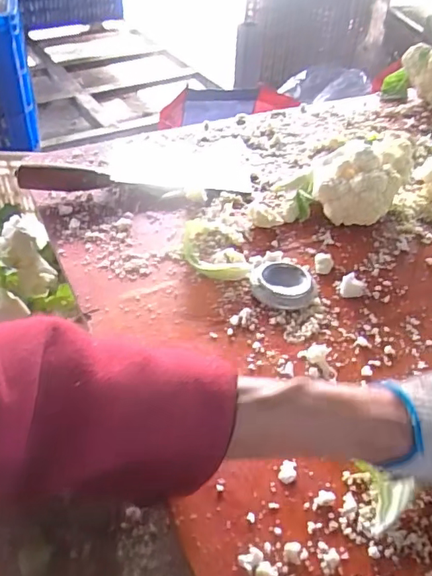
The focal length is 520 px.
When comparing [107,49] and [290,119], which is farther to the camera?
[107,49]

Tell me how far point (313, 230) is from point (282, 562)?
333mm

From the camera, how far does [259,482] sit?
347 millimetres

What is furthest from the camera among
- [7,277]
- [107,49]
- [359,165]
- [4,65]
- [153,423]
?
[107,49]

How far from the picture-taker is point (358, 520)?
331mm

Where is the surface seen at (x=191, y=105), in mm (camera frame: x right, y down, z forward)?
(-43, -322, 912)

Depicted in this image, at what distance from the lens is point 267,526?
32.8 centimetres

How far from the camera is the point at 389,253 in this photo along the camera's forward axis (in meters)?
0.53

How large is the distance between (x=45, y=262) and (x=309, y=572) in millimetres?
547

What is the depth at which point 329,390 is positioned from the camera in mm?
294

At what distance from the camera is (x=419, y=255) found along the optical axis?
530 mm

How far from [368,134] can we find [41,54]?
1186mm

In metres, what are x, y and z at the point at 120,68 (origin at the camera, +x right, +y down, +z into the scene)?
(-0.287, -0.660, 1.551)

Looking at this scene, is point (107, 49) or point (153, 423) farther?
point (107, 49)

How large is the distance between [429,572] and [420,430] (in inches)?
3.93

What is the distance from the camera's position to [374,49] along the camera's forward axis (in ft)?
4.96

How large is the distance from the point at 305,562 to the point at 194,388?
0.425 feet

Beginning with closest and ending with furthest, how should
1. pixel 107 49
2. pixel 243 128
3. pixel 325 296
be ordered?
1. pixel 325 296
2. pixel 243 128
3. pixel 107 49

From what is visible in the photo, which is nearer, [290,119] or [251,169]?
[251,169]

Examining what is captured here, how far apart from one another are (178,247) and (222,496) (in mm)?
256

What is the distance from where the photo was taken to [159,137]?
70.1 centimetres

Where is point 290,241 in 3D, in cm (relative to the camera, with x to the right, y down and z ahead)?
(7.7, -4.7, 53.6)

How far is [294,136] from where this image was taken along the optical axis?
713mm
